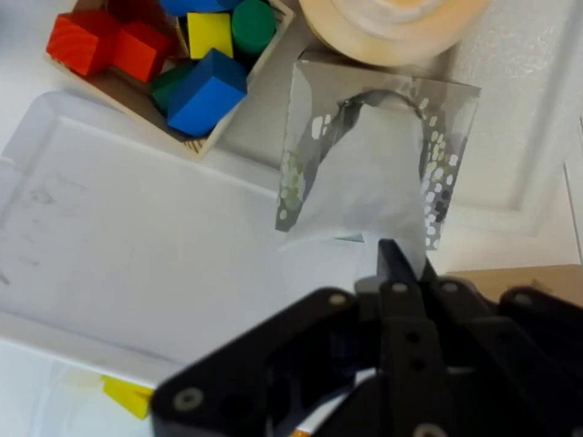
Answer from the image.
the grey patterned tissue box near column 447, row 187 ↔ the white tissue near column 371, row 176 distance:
127 millimetres.
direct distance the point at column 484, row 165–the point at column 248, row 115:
227 millimetres.
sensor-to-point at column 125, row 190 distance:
384 millimetres.
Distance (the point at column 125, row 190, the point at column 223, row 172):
83 millimetres.
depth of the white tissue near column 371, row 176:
182 millimetres.
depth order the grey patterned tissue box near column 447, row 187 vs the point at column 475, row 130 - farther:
The point at column 475, row 130.
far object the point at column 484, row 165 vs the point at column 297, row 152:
The point at column 484, row 165.
